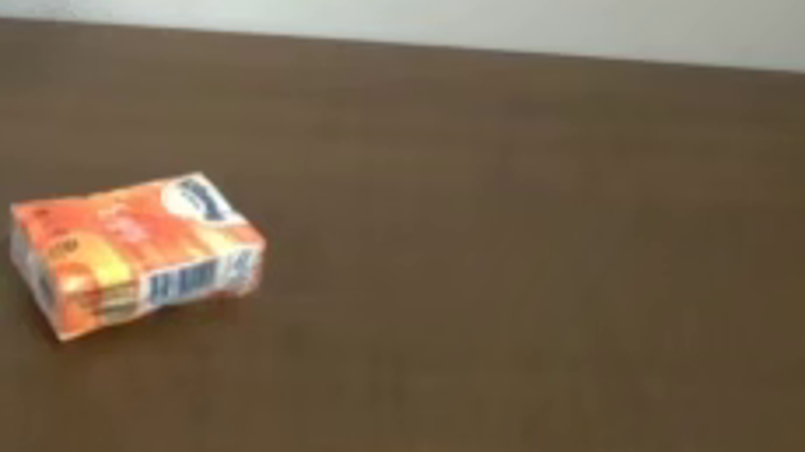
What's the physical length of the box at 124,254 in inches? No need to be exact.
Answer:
about 3 inches
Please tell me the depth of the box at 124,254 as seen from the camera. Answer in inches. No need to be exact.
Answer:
about 15 inches
